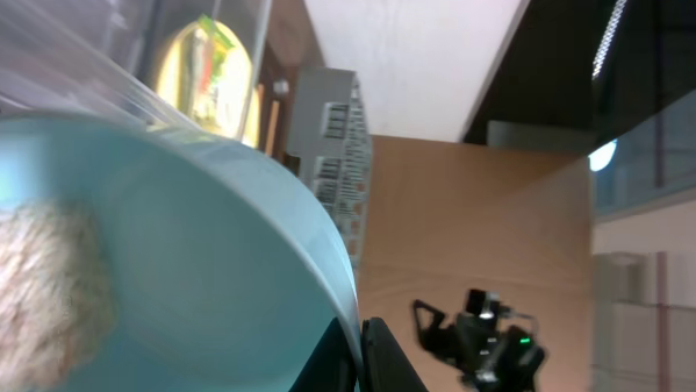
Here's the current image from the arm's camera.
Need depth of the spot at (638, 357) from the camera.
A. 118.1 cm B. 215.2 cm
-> B
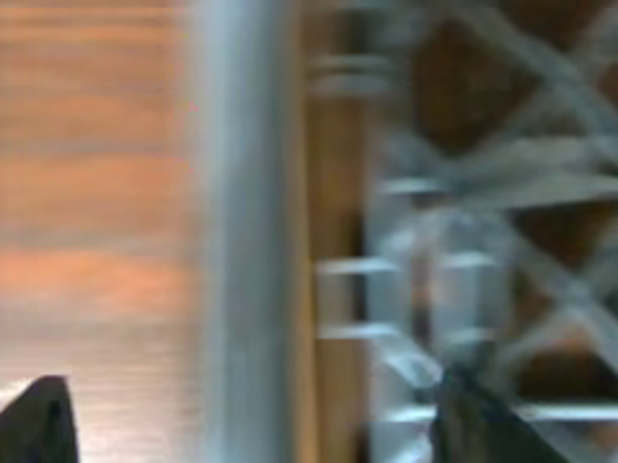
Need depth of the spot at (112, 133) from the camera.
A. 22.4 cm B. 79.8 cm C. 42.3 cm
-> A
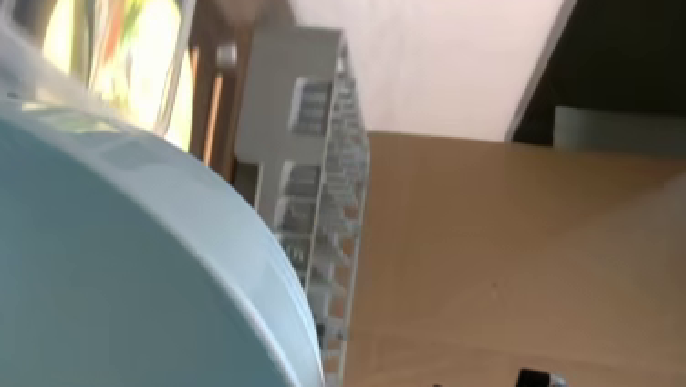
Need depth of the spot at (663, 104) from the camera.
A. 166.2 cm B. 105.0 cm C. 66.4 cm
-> B
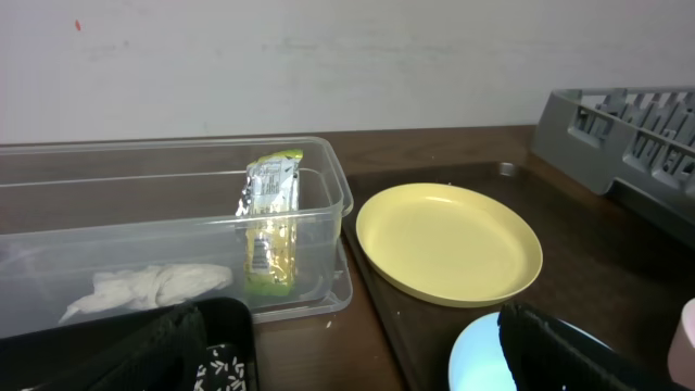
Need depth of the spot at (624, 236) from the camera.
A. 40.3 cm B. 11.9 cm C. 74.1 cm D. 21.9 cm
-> A
